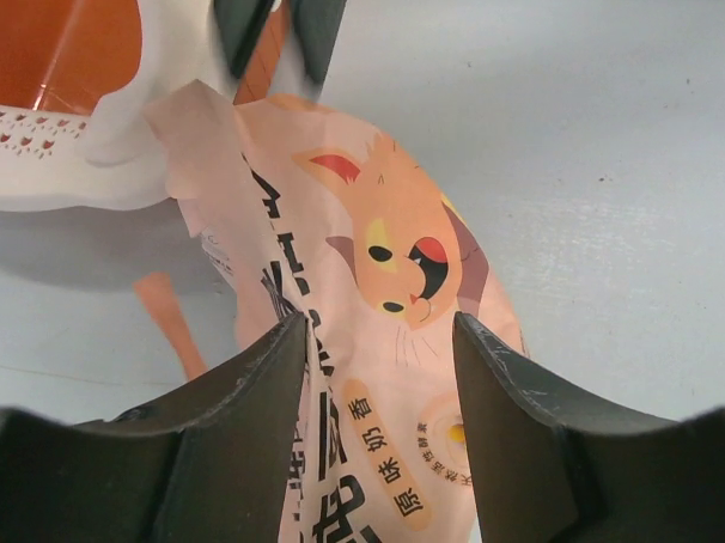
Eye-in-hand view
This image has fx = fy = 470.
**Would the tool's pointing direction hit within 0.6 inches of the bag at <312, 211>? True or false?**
False

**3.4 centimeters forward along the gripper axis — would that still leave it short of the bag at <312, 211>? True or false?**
True

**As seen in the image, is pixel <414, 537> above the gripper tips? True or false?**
False

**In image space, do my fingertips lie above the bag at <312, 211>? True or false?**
False

